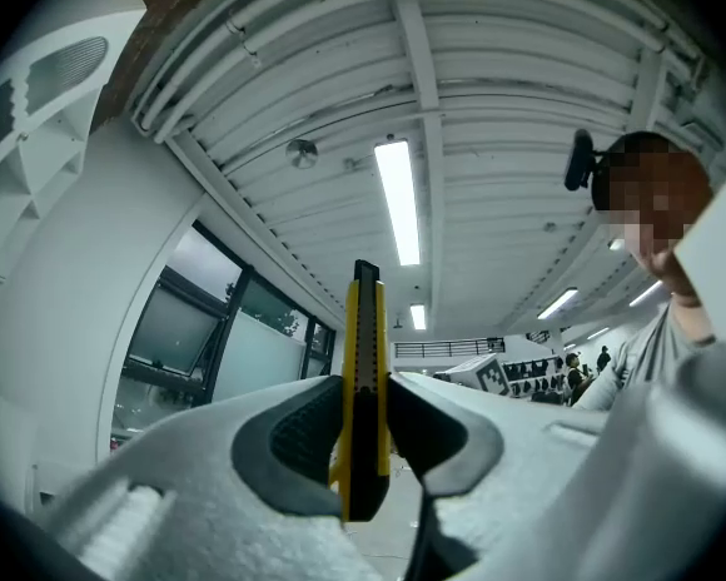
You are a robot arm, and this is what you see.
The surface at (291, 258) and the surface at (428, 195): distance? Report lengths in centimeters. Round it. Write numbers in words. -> One hundred eighty-three centimetres
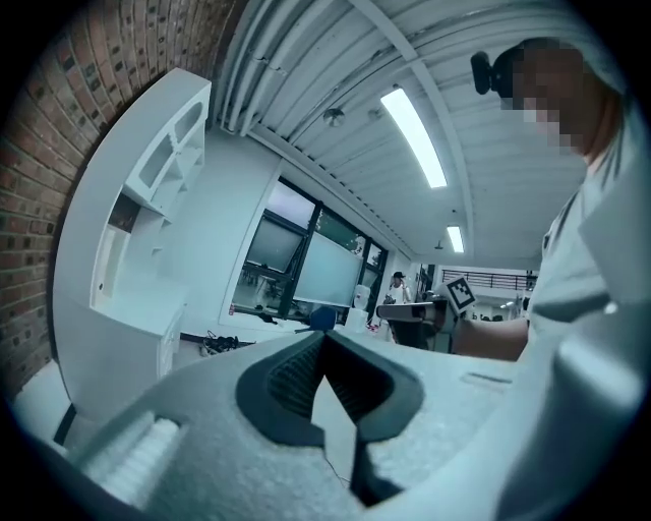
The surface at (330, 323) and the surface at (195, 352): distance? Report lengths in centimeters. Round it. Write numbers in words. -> One hundred seventy-two centimetres
